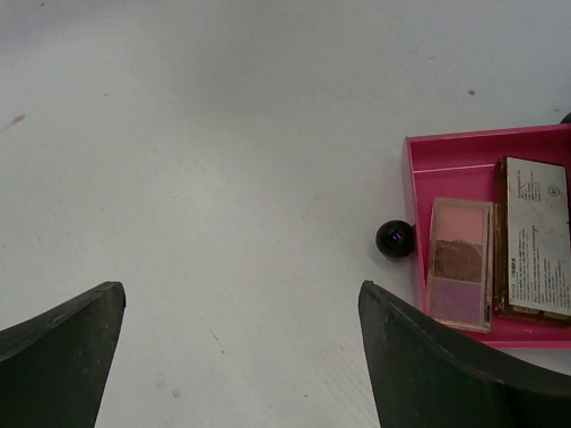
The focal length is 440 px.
Q1. How far are the gripper fingertips from the eyeshadow palette at pixel (460, 228)?
A1. 25.6 cm

